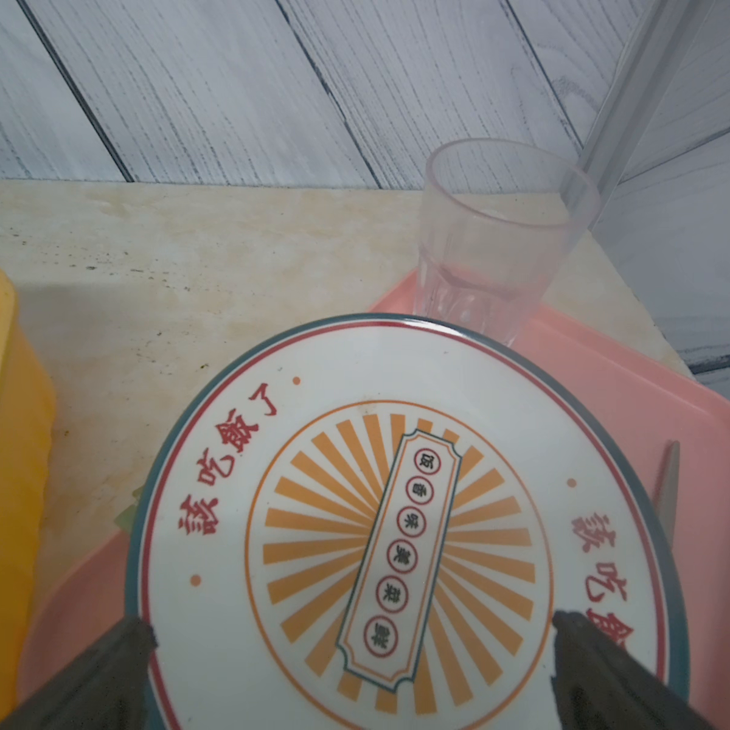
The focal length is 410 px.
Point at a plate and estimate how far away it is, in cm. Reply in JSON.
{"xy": [389, 497], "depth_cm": 17.7}
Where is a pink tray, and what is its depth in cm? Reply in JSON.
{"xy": [653, 406], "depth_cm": 24.0}
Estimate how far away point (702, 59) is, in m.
0.32
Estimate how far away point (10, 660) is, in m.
0.14
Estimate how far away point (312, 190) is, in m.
0.37
